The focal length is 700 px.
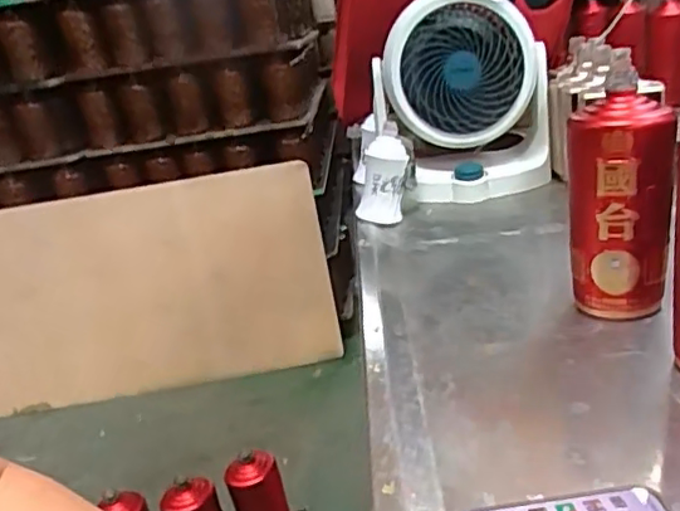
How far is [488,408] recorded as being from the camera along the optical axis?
0.464 metres

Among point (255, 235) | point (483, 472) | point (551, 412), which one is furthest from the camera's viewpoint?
point (255, 235)

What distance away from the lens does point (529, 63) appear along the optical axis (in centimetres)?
91.0

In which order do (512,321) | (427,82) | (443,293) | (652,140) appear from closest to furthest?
(652,140) → (512,321) → (443,293) → (427,82)

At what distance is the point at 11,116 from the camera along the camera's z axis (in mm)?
1853

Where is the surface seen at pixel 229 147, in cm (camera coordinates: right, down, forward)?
(-27.4, -26.8, 185.2)

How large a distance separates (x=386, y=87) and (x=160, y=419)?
4.295ft

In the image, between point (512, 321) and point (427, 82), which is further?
point (427, 82)

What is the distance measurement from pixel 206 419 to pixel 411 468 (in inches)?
63.02

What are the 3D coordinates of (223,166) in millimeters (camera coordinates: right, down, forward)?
(-295, -224, 1881)

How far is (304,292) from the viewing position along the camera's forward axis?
181.6 cm

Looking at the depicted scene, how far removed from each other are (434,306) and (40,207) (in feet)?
4.967

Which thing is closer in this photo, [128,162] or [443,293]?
[443,293]

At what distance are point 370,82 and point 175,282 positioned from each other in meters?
0.931

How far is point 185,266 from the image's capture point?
1777 millimetres

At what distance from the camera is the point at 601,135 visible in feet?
1.714

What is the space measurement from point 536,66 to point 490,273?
0.353 meters

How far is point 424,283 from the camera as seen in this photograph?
0.706 metres

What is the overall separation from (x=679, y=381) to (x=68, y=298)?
5.348 ft

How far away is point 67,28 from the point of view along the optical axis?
1.778 metres

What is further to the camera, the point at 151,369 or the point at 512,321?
the point at 151,369

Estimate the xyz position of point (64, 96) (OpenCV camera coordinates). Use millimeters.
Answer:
(-661, -381, 1837)

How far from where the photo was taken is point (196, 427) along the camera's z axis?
1932mm
